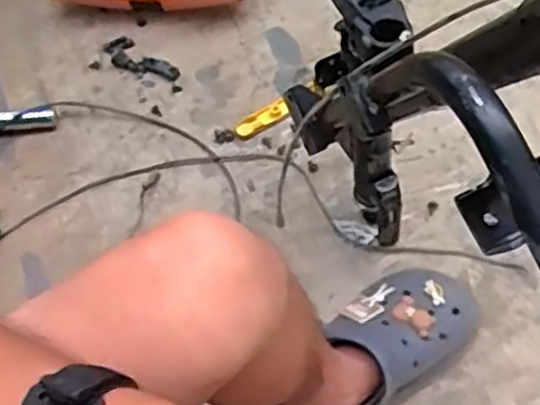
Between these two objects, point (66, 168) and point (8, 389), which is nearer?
point (8, 389)

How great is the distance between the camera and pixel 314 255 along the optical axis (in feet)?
2.843

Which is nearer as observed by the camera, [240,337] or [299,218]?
[240,337]

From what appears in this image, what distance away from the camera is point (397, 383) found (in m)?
0.747

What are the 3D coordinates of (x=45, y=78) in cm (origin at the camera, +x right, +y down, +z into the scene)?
(-30.0, -16.5, 96.3)

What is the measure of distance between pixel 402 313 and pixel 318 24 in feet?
1.453

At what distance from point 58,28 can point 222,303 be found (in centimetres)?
72.2

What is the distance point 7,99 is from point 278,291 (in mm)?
682

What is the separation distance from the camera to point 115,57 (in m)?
0.966

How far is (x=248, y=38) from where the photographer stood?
992 mm

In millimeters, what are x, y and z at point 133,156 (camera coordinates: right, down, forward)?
(-173, -59, 924)

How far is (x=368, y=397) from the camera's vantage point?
0.740 meters

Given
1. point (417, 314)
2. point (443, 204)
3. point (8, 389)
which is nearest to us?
point (8, 389)

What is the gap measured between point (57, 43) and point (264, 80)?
0.287 meters

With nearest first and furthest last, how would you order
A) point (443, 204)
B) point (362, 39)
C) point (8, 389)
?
point (8, 389), point (362, 39), point (443, 204)

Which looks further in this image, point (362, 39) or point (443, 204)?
point (443, 204)

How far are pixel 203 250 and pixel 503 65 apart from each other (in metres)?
0.217

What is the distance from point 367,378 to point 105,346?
1.338 feet

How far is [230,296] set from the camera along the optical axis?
0.384m

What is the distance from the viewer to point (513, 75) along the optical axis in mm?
443

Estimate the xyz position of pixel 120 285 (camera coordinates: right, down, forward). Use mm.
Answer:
(-78, 43, 387)

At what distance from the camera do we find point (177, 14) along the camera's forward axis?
99.9 cm

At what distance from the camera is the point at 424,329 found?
76.7 centimetres
